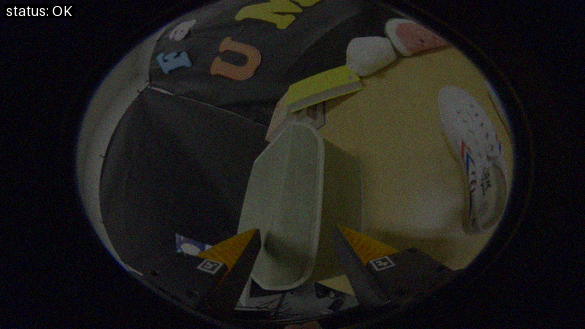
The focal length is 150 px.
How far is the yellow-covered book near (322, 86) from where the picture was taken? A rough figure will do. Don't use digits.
Thirty-nine centimetres.

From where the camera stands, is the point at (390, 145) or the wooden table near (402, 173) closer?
The wooden table near (402, 173).

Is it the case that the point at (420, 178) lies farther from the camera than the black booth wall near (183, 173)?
No.

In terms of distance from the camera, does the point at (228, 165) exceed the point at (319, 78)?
Yes.

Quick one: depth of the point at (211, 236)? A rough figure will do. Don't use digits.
Seventy-six centimetres.

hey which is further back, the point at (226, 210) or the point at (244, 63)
The point at (226, 210).

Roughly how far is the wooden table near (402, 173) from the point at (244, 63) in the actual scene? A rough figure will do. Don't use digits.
Eighty-eight centimetres.

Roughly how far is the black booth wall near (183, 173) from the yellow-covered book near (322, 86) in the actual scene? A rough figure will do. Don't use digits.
Ninety-four centimetres.

